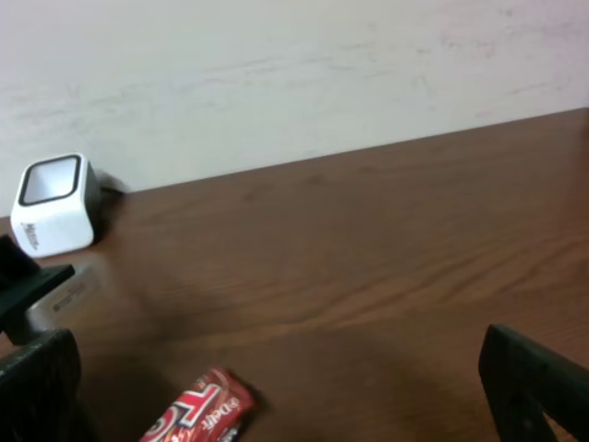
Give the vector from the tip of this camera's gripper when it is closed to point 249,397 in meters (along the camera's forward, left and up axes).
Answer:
(0.164, 0.025, -0.081)

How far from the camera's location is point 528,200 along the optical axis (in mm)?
438

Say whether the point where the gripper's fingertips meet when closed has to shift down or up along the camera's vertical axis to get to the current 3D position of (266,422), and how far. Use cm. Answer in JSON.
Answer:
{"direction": "down", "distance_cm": 9.6}

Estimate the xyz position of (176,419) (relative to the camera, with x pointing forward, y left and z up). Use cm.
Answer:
(23.6, 7.2, -11.9)

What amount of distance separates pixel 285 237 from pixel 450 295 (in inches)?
7.16

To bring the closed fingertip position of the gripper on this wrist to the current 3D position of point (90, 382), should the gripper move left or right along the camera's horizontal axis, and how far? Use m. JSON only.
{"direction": "left", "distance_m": 0.155}

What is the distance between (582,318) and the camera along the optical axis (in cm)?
29.5

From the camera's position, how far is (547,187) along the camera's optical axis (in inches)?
17.91

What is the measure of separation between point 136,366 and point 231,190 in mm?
300

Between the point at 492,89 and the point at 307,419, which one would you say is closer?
the point at 307,419

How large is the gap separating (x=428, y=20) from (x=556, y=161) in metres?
0.251

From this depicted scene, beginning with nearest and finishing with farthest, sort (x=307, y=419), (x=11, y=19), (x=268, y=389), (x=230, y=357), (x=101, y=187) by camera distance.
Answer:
1. (x=307, y=419)
2. (x=268, y=389)
3. (x=230, y=357)
4. (x=11, y=19)
5. (x=101, y=187)

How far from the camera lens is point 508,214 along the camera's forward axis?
421 mm

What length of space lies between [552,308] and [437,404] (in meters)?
0.127

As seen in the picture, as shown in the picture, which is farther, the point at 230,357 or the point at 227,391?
the point at 230,357

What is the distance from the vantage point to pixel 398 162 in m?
0.565

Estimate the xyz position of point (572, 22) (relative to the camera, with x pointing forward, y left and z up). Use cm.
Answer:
(58.5, -39.8, 28.4)

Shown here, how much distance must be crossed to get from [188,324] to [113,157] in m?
0.348

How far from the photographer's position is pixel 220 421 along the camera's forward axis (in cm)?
23.5

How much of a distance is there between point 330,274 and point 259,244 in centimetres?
9.7

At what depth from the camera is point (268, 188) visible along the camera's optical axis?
0.554 m

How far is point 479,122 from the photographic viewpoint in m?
0.641

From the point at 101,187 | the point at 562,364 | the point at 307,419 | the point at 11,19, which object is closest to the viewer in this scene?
the point at 562,364

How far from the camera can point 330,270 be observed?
1.249 feet

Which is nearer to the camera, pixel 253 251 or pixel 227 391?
pixel 227 391

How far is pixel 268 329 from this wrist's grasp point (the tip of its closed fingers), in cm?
23.9

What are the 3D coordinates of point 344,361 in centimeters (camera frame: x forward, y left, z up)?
(29.0, -3.5, -10.1)
